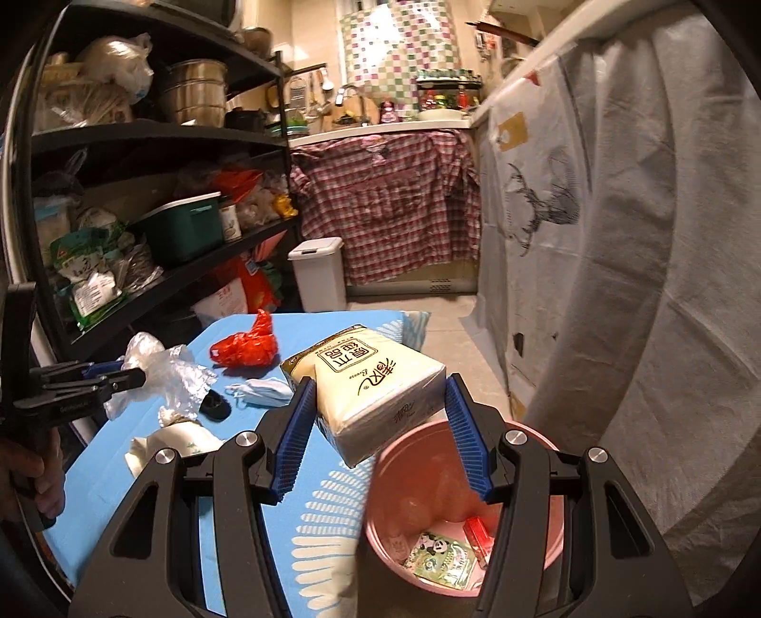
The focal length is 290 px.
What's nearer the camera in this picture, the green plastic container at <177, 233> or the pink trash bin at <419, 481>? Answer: the pink trash bin
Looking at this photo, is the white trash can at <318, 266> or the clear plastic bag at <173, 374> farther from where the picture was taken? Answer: the white trash can
